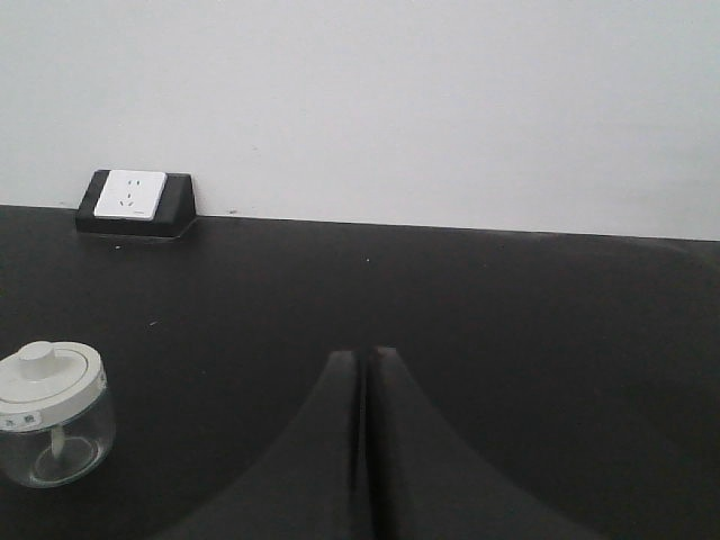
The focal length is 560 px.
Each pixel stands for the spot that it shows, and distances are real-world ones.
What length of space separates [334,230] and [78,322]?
37.2 cm

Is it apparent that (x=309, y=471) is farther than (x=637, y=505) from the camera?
No

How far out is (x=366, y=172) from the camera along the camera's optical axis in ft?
2.735

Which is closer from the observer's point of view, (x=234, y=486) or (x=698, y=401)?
(x=234, y=486)

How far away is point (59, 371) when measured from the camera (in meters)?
0.401

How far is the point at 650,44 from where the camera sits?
0.724 meters

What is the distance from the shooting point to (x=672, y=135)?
777 millimetres

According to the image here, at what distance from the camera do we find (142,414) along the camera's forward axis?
477 millimetres

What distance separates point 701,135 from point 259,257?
62.7cm

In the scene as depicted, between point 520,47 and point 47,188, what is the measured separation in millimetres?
740

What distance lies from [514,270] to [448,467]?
2.235 feet

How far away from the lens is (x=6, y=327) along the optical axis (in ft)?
1.923

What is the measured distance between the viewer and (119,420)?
1.546 ft

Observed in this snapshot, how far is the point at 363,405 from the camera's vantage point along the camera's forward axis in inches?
3.98

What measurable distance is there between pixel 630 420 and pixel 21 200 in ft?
2.987

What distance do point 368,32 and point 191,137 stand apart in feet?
0.991

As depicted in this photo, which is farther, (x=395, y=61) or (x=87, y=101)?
(x=87, y=101)

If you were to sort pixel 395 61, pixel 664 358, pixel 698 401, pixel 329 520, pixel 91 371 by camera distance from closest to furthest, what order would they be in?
pixel 329 520 < pixel 91 371 < pixel 698 401 < pixel 664 358 < pixel 395 61

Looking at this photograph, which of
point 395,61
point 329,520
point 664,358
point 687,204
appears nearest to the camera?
point 329,520

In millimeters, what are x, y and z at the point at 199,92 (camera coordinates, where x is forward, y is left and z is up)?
(800, 231, 229)

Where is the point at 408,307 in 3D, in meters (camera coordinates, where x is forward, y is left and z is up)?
(0.644, -0.055, -0.064)

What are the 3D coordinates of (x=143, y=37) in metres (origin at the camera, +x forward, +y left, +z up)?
(0.769, 0.299, 0.295)

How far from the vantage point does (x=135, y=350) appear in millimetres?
558
